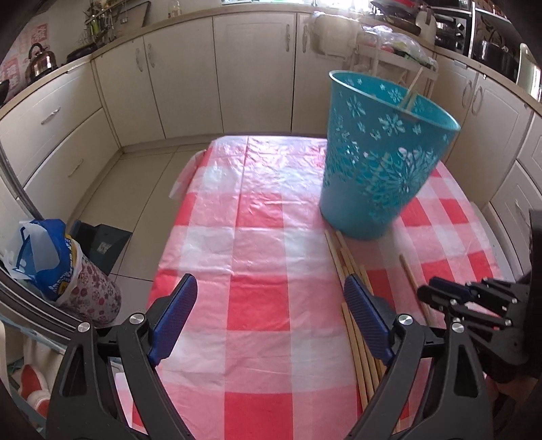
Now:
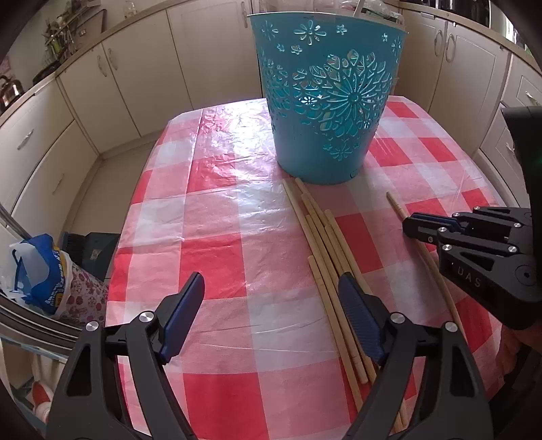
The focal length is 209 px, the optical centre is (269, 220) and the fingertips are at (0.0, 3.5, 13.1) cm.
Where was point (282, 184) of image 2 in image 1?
[324, 234]
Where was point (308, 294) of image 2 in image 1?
[339, 333]
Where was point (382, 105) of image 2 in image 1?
[422, 184]
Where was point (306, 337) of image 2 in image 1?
[333, 367]
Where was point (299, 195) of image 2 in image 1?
[339, 248]
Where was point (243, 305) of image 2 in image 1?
[286, 338]
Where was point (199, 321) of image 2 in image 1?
[245, 348]
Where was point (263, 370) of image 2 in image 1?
[296, 391]
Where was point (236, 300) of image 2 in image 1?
[281, 333]
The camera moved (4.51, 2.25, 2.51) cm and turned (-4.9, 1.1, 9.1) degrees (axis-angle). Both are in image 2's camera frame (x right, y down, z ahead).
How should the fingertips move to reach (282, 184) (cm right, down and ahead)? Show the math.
Same point in image 1: (324, 234)
Lens distortion: small
With the camera's turn undone = (324, 234) rotated by (4.9, -1.1, -9.1) degrees = (320, 208)
Disparity in x = 320 − 282 = 38 px
Pixels from centre = 320 − 269 = 51 px
Depth = (focal length × move right − pixels from centre × move ahead) ÷ disparity = (209 × 4.51 − 51 × 2.51) ÷ 38 = (942.59 − 128.01) ÷ 38 = 814.58 ÷ 38 = 21.4 cm
Right of the camera = (x − centre x) × depth ÷ focal length = (282 − 269) × 21.4 ÷ 209 = 1.3 cm
Down from the camera = (y − centre y) × depth ÷ focal length = (184 − 220) × 21.4 ÷ 209 = -3.7 cm
From the fingertips = (right, down, depth) − fingertips = (1.3, -3.7, 21.4) − (0.0, 3.5, 13.1) = (1.3, -7.2, 8.3) cm
Between the fingers? no
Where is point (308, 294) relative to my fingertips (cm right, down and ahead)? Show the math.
Same point in image 1: (339, 333)
Lens distortion: too large to triangulate
Estimated depth ≈ 14.4 cm
Right of the camera ≈ 2.9 cm
Down from the camera ≈ 5.4 cm
From the fingertips = (right, down, depth) − fingertips = (2.9, 5.4, 14.4) − (0.0, 3.5, 13.1) = (2.9, 1.9, 1.3) cm
Between the fingers? no
